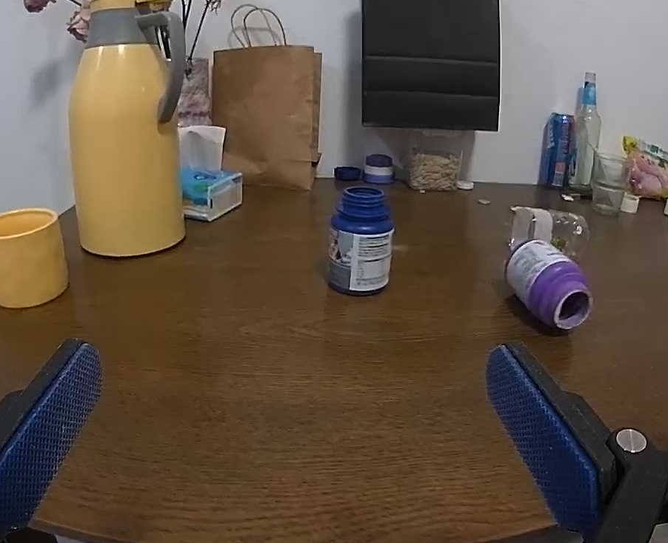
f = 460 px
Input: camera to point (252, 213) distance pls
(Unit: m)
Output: 0.674
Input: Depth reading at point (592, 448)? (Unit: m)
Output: 0.071
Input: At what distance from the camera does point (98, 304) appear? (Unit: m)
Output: 0.401
